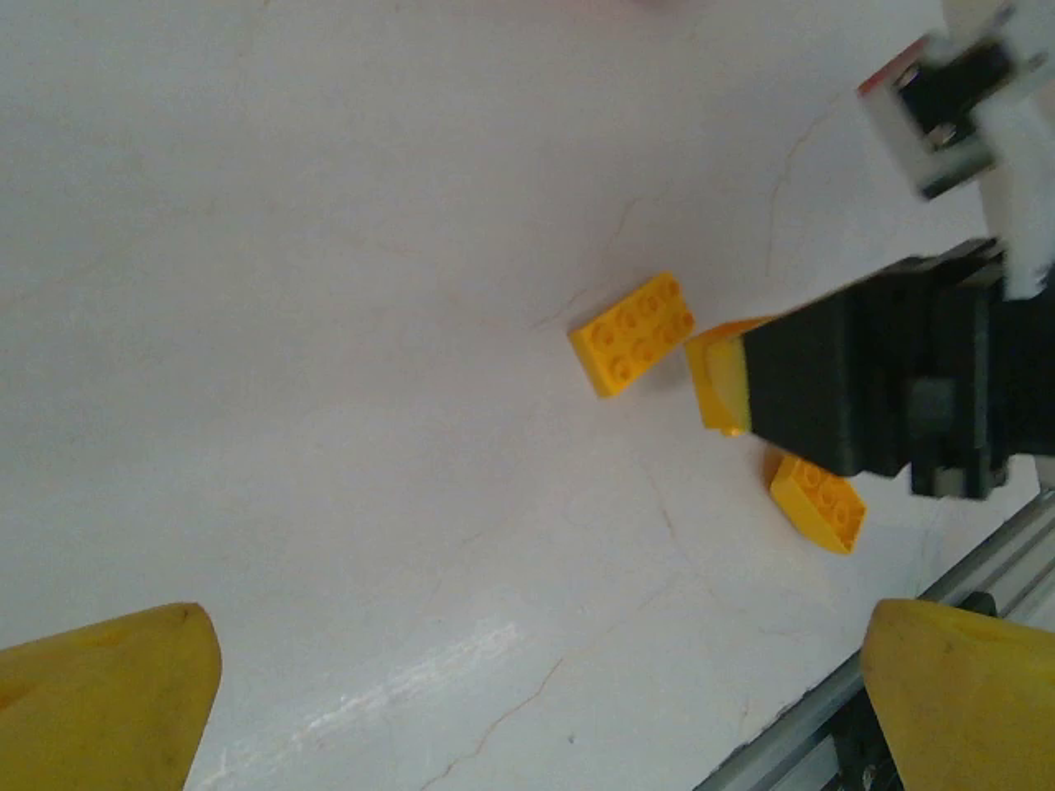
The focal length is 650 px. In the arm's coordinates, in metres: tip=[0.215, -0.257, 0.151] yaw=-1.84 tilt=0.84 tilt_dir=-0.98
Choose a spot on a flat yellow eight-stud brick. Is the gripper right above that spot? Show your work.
Flat yellow eight-stud brick: at (635, 333)
Going straight down, the gripper lands at: (286, 564)
Gap right in the picture ≈ 0.139 m
Gap up in the picture ≈ 0.089 m
Picture right, in the arm's axes = (cos(yaw), sin(yaw)) = (cos(-1.84), sin(-1.84)) = (-0.266, -0.964)
Picture up, in the arm's axes = (-sin(yaw), cos(yaw)) = (0.964, -0.266)
Move = gap right * picture right + gap up * picture up = 0.139 * (-0.266, -0.964) + 0.089 * (0.964, -0.266) = (0.049, -0.158) m
Target = tip + move = (0.215, -0.257) + (0.049, -0.158) = (0.264, -0.415) m
Length of the move = sqrt(0.049^2 + (-0.158)^2) = 0.165 m
Lined up (within 0.02 m)? 0.165 >= 0.02, so no
